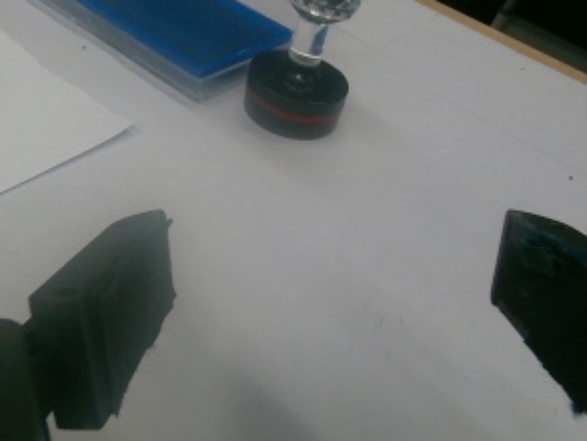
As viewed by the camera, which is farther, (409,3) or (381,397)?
(409,3)

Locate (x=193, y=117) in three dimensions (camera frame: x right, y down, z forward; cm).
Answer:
(-5.0, -5.1, 21.8)

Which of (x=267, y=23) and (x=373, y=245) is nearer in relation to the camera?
(x=373, y=245)

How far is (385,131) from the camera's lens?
0.821ft

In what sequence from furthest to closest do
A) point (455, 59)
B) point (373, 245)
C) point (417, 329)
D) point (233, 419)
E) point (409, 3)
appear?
point (409, 3), point (455, 59), point (373, 245), point (417, 329), point (233, 419)

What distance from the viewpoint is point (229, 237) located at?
0.172 meters

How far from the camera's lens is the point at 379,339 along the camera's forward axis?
0.157 m

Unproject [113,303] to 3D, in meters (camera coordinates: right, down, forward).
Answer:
(-0.029, 0.013, 0.069)

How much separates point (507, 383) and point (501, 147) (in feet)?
0.534

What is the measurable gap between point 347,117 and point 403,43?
134mm

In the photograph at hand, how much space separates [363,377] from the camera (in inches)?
5.73

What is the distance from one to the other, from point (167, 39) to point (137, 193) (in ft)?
0.340

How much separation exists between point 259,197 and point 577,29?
164.0 cm

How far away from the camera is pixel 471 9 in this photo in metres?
1.575

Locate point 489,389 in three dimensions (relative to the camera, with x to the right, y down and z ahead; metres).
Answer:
(0.070, 0.060, 0.154)

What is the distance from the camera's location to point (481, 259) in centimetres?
19.8

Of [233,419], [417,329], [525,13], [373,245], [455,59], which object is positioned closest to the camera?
[233,419]

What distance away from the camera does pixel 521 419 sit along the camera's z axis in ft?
0.488

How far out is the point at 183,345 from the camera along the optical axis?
0.455 ft

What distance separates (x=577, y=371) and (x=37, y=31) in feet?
0.924

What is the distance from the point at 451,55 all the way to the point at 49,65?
28.6 centimetres

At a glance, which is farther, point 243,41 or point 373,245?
point 243,41

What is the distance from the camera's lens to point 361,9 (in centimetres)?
37.1
